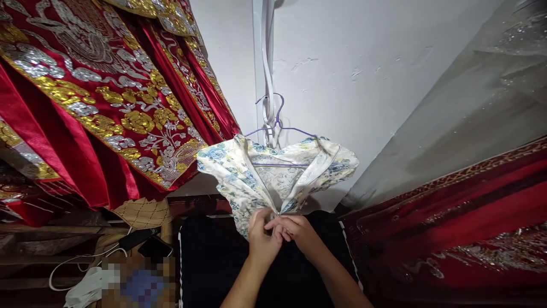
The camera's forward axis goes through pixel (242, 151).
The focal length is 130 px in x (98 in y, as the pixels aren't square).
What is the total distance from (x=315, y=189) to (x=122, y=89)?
1.590 feet

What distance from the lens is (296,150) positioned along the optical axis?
34.8cm

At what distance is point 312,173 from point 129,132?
1.205ft

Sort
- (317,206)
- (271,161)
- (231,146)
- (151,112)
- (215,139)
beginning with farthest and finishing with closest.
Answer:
(317,206), (215,139), (271,161), (231,146), (151,112)

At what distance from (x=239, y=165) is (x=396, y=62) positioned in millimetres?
485

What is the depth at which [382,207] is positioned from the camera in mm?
490

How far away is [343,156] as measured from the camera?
323mm

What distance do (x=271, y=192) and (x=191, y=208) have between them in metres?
1.096

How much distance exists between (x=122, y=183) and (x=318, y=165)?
39.8cm

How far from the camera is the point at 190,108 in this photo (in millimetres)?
347

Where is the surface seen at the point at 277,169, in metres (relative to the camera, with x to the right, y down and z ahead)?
(0.100, 0.070, 0.382)

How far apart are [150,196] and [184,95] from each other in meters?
0.348

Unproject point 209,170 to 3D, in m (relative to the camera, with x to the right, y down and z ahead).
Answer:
(-0.091, 0.069, 0.360)

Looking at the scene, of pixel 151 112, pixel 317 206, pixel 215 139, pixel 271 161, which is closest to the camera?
pixel 151 112

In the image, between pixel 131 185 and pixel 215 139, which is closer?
pixel 131 185

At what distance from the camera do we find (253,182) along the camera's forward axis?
12.60 inches

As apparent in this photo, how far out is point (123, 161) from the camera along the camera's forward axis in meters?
0.235

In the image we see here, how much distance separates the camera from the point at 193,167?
1.260 feet

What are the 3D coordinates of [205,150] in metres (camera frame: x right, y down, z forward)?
(-0.097, -0.002, 0.347)

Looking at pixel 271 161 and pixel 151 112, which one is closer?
pixel 151 112

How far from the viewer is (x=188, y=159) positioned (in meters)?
0.346

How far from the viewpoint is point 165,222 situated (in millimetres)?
483
